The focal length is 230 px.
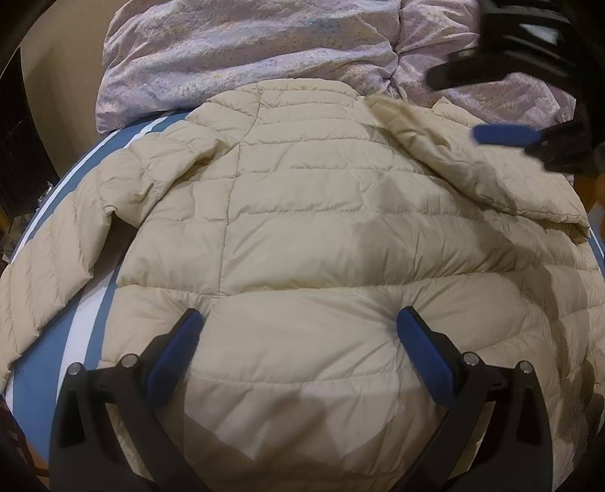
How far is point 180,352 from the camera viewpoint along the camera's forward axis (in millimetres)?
75

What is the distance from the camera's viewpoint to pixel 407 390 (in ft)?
0.23

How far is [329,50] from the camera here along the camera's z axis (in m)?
0.27

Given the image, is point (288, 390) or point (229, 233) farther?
point (229, 233)

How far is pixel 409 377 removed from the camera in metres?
0.07

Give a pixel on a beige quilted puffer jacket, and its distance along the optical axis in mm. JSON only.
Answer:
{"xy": [302, 227], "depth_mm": 120}

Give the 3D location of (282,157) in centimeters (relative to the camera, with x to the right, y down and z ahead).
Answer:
(-1.4, -6.7, 16.6)

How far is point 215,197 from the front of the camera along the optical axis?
0.464 feet

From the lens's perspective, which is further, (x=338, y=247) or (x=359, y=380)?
(x=338, y=247)

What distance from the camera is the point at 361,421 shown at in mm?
67

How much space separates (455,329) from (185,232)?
0.15m

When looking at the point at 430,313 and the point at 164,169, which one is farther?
the point at 164,169

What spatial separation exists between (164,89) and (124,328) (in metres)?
0.41

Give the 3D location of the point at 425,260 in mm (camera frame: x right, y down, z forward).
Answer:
(63, 7, 106)

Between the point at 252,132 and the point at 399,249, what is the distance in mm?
169

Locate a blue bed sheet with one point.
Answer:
[41,382]

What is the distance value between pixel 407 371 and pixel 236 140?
0.21m

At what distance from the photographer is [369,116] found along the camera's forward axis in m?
0.22

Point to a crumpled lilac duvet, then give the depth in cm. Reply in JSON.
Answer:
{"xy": [264, 53], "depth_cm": 27.8}

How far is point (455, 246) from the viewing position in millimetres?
112
